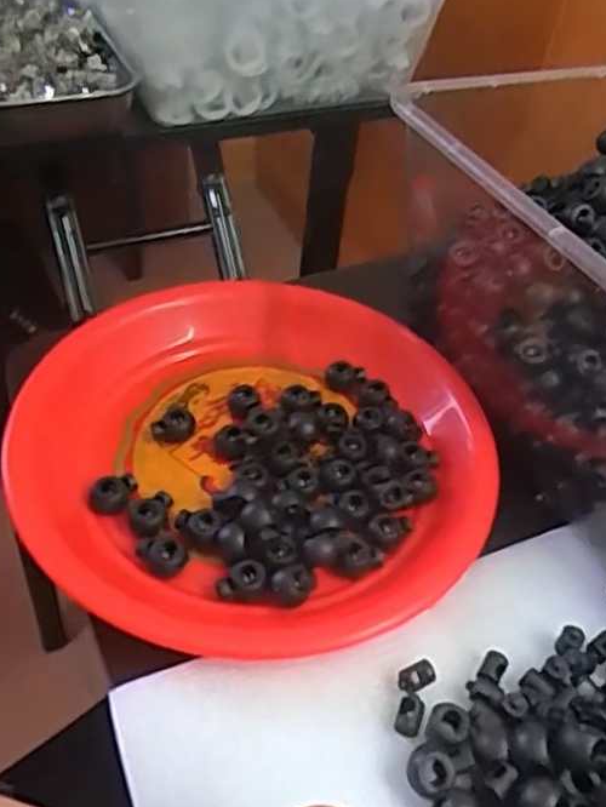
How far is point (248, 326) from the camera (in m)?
0.39
